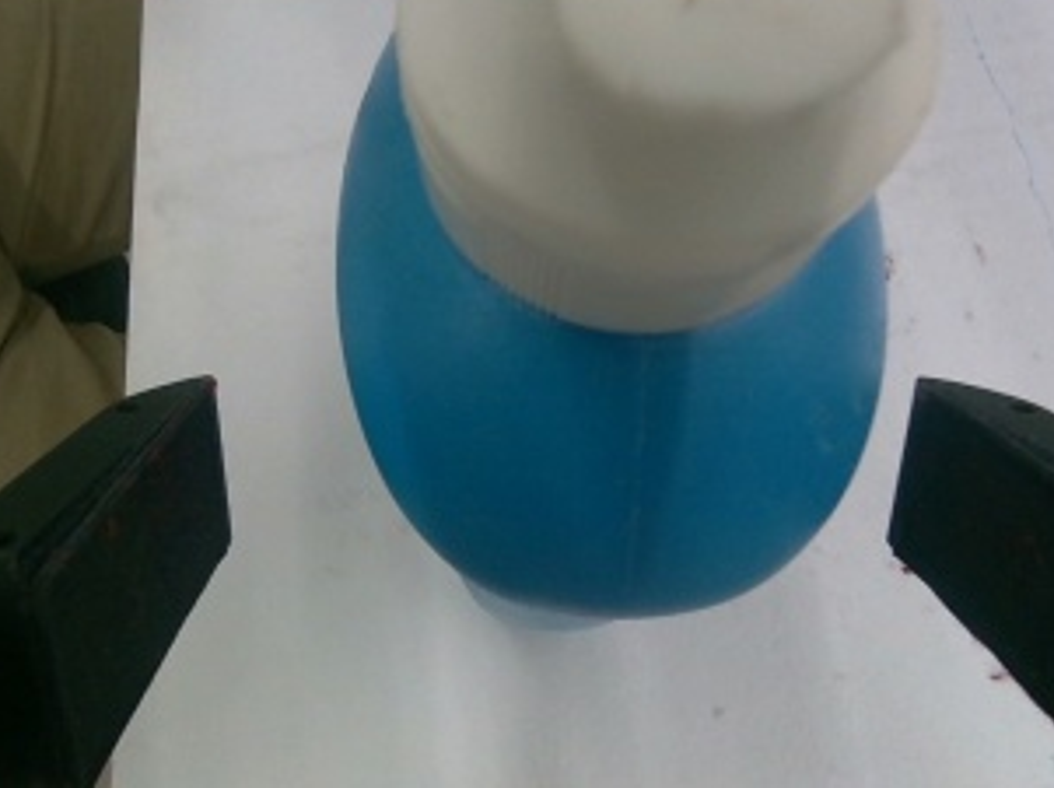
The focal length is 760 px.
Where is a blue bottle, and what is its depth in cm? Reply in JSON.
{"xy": [618, 460], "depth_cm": 6.1}
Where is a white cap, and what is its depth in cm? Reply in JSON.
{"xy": [670, 96], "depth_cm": 3.4}
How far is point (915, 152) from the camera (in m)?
0.255
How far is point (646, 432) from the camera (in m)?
0.060
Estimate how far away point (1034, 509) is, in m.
0.074
